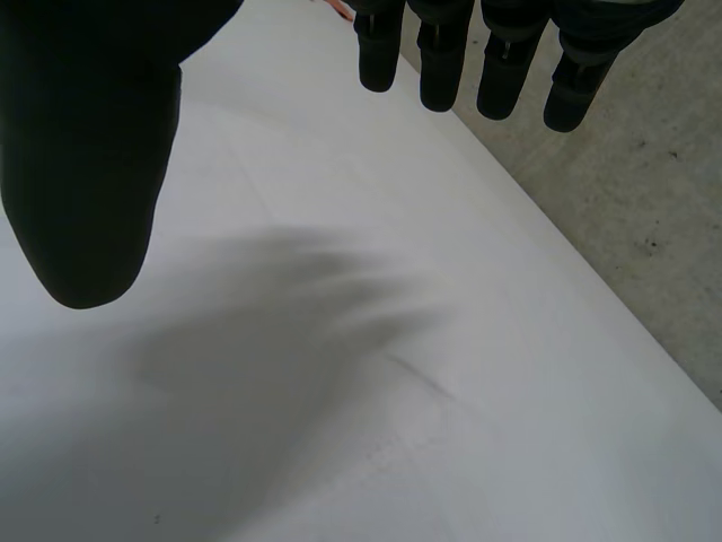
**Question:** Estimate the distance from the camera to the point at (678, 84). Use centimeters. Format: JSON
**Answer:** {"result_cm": 55.8}

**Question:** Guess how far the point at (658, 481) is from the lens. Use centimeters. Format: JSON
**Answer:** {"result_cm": 30.8}

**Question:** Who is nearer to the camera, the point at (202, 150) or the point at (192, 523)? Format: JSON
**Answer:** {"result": "point at (192, 523)"}

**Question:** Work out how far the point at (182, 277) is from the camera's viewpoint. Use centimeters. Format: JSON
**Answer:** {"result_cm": 17.9}

